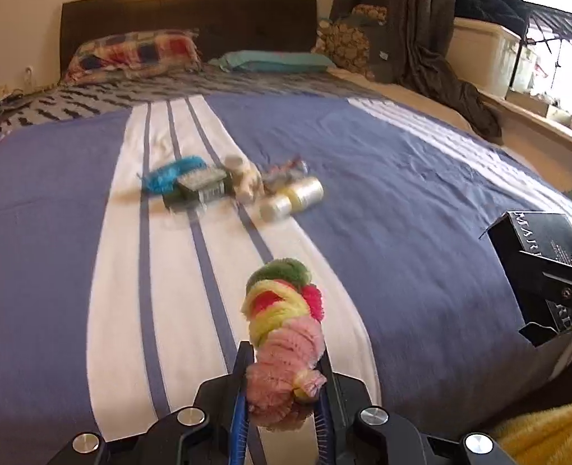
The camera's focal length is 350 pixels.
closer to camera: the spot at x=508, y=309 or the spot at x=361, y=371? spot at x=361, y=371
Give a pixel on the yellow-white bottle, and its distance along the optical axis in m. x=291, y=198, 0.357 metres
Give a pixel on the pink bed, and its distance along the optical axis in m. Not in view.
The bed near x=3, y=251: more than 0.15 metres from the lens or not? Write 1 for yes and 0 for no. 1
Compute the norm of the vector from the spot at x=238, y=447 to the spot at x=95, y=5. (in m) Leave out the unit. 2.093
